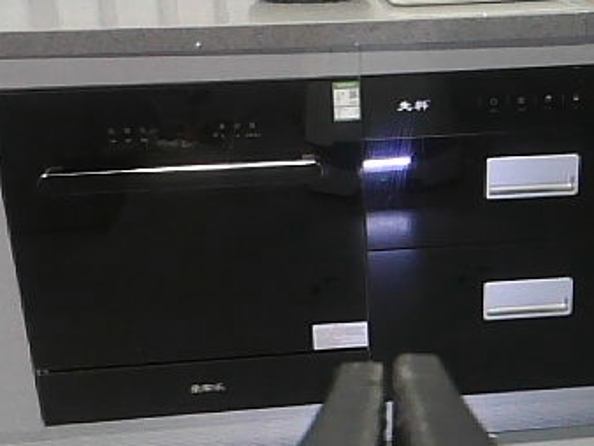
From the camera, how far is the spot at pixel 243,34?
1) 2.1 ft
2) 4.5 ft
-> 2)
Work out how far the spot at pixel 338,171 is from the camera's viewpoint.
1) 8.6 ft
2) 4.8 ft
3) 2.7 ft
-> 2)
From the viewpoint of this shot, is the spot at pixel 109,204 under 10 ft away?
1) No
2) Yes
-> 2)
